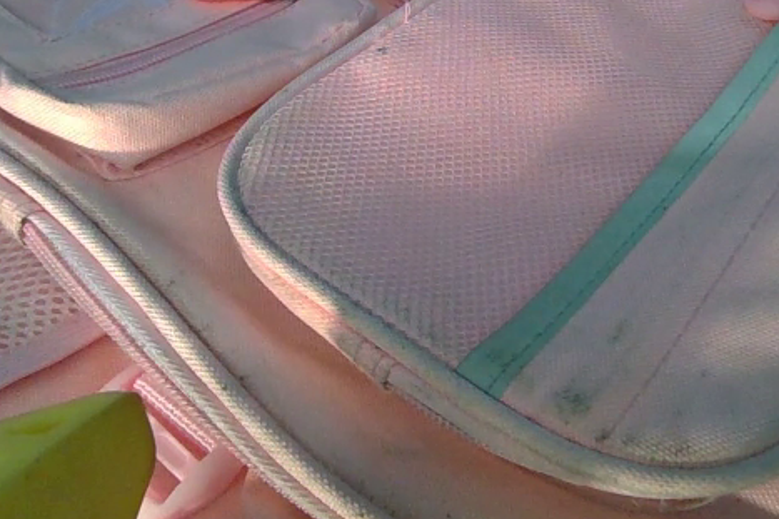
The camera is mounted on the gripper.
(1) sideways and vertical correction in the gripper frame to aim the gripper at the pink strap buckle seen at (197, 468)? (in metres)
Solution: Left: 0.054 meters and down: 0.035 meters
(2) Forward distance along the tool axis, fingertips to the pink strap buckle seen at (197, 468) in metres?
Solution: 0.022 meters
